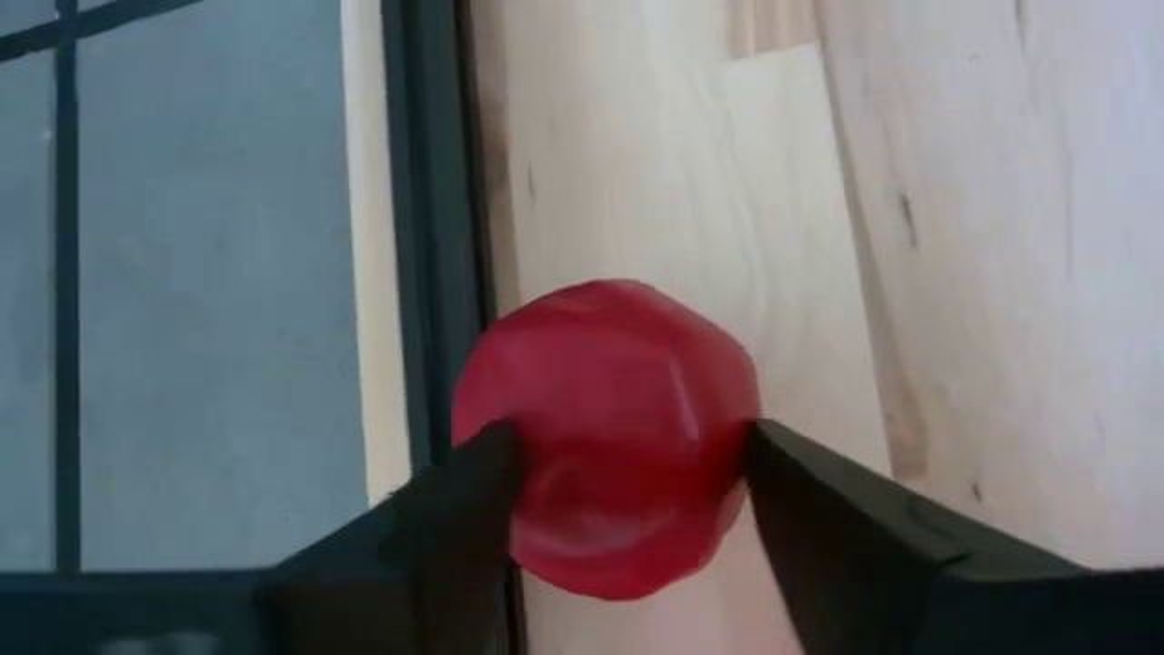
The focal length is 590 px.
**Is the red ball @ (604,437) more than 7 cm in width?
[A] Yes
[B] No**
[B]

